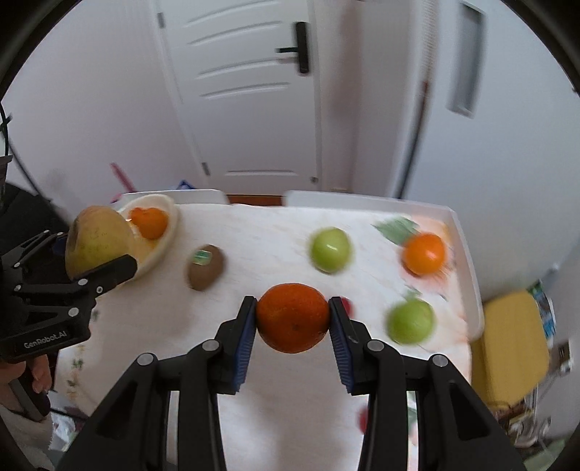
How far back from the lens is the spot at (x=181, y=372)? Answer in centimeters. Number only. 6.4
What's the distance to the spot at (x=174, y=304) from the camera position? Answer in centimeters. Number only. 26.3
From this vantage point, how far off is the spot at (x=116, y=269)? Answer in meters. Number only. 0.122
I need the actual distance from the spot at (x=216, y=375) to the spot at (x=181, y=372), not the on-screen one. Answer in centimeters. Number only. 1.4
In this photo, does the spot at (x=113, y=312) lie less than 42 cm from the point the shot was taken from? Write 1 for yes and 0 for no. 1
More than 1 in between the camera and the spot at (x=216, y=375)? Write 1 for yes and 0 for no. 1
